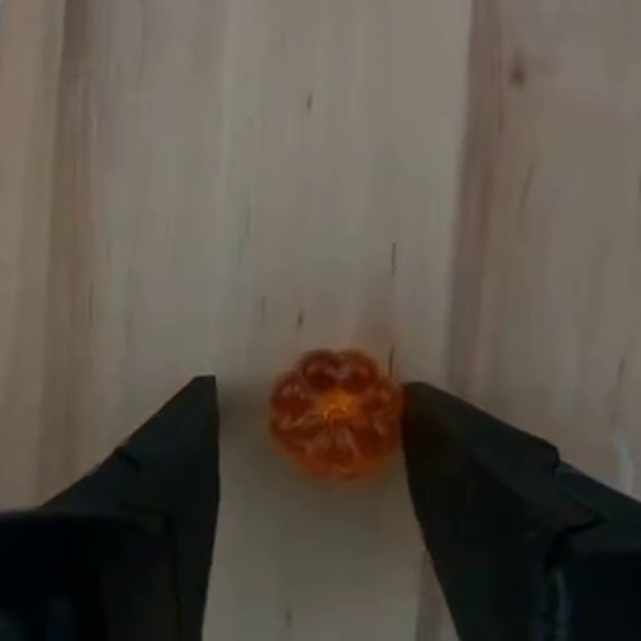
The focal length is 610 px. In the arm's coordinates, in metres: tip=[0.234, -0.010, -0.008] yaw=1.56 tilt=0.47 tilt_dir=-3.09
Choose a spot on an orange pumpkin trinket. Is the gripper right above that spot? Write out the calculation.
Orange pumpkin trinket: at (332, 413)
Where the gripper would land: (339, 415)
Offset right in the image ~ -0.002 m
Offset up in the image ~ 0.001 m
Image right, in the arm's axes = (cos(yaw), sin(yaw)) = (cos(1.56), sin(1.56)) = (0.011, 1.000)
Image up, in the arm's axes = (-sin(yaw), cos(yaw)) = (-1.000, 0.011)
Move = offset right * image right + offset up * image up = -0.002 * (0.011, 1.000) + 0.001 * (-1.000, 0.011) = (-0.001, -0.002) m
New position = tip + move = (0.234, -0.010) + (-0.001, -0.002) = (0.233, -0.012) m
Length of the move = sqrt((-0.001)**2 + (-0.002)**2) = 0.002 m
Lined up (within 0.02 m)? 0.002 < 0.02, so yes
